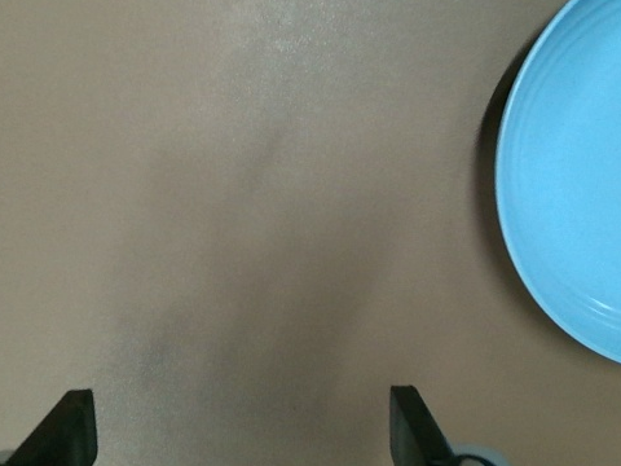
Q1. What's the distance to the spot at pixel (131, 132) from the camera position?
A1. Roughly 236 mm from the viewpoint.

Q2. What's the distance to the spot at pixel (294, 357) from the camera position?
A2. Roughly 261 mm from the viewpoint.

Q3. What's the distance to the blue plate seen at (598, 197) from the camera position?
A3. Roughly 250 mm from the viewpoint.

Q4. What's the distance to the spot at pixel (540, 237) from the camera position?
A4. Roughly 249 mm from the viewpoint.

